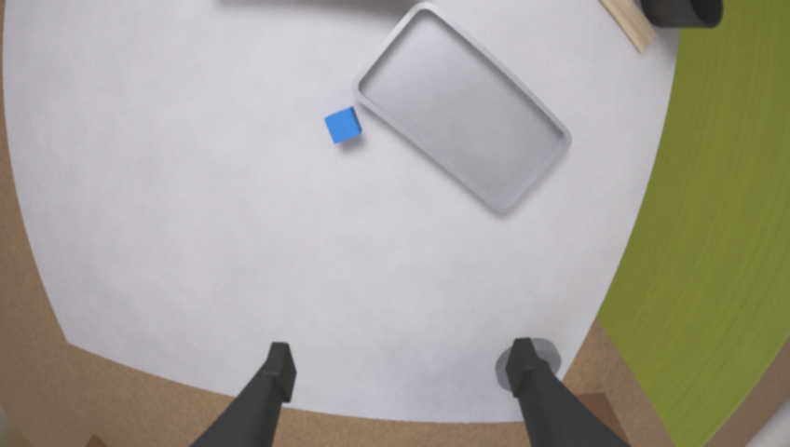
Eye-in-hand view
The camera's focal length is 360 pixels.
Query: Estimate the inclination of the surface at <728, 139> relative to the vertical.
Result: 0 degrees
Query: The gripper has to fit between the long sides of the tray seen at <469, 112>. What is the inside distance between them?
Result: 3.6 in
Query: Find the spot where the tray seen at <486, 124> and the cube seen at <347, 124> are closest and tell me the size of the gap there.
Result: 0.4 in
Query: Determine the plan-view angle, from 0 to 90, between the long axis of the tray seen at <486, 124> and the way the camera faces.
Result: 52 degrees
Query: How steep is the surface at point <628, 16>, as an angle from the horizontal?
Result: 0 degrees
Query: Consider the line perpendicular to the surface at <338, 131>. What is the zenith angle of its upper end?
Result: 0 degrees
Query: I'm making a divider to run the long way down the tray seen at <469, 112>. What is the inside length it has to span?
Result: 7.0 in
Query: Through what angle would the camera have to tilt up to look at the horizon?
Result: 66 degrees
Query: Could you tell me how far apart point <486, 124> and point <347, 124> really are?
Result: 4.9 in
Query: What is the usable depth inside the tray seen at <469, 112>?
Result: 0.6 in
